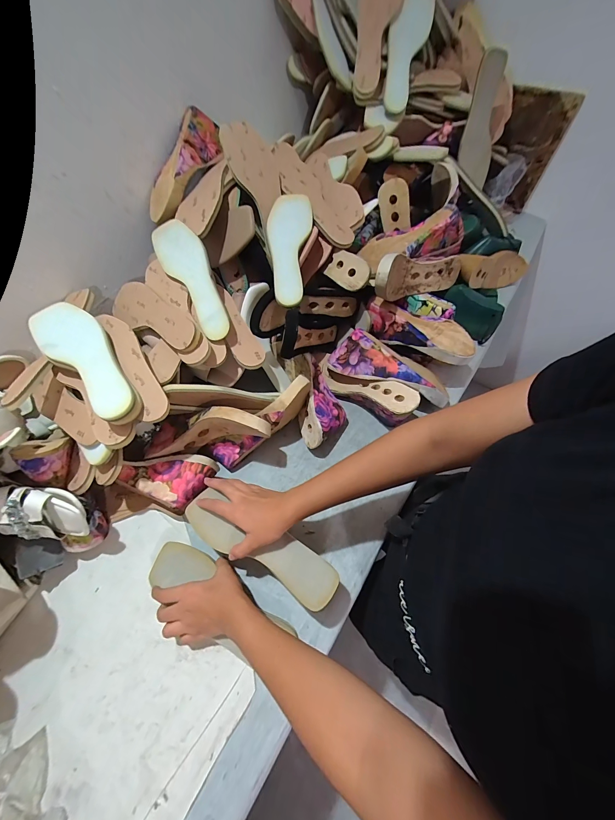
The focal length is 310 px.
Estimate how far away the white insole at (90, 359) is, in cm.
43.8
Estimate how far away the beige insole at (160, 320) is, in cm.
52.7
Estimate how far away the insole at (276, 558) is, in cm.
43.5
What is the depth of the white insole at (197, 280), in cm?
52.4
